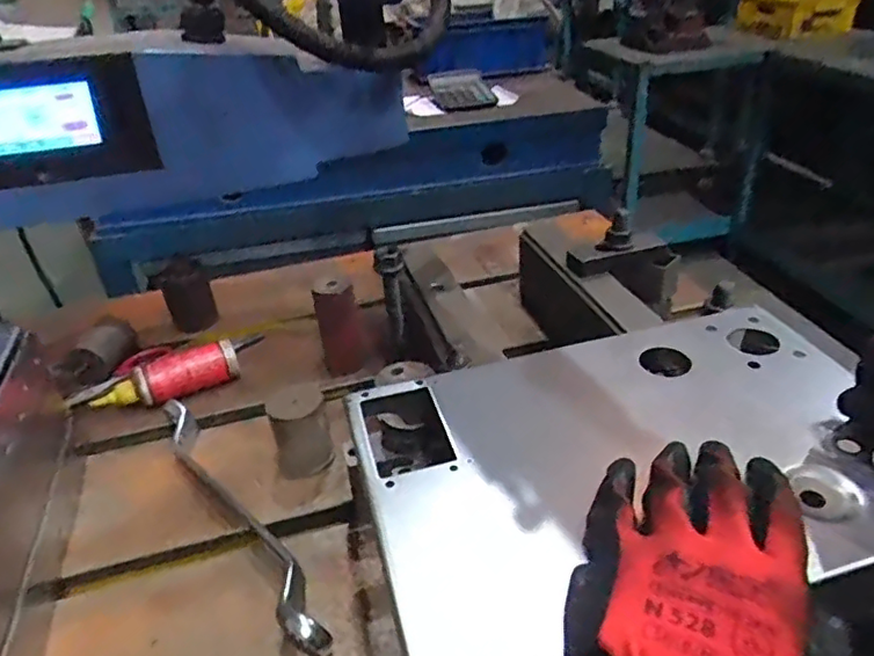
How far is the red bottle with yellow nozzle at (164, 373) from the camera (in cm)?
62.2
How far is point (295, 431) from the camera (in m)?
0.51
